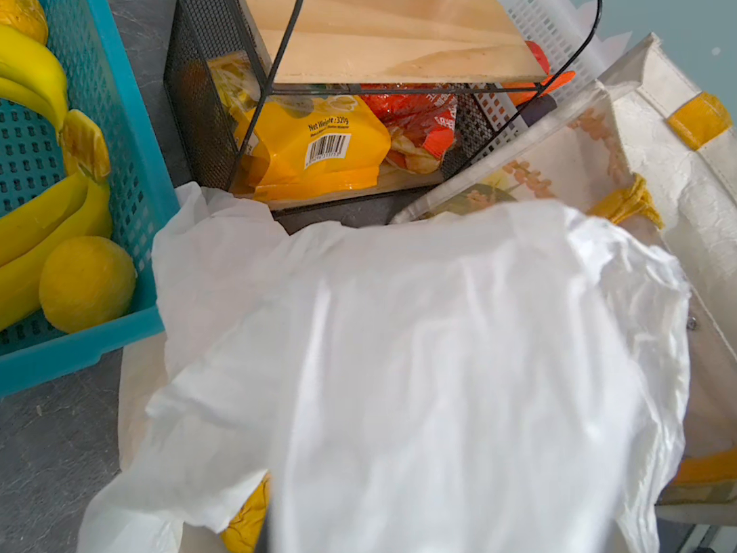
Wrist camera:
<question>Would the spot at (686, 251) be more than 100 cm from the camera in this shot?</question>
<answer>No</answer>
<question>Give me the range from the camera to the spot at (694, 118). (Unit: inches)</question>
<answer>16.6 in</answer>
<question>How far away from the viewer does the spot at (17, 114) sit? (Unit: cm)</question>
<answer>32.5 cm</answer>
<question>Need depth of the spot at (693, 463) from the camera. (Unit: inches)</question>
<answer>13.3 in</answer>
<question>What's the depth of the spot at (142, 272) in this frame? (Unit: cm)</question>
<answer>27.9 cm</answer>
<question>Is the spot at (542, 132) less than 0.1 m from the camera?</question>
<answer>No</answer>
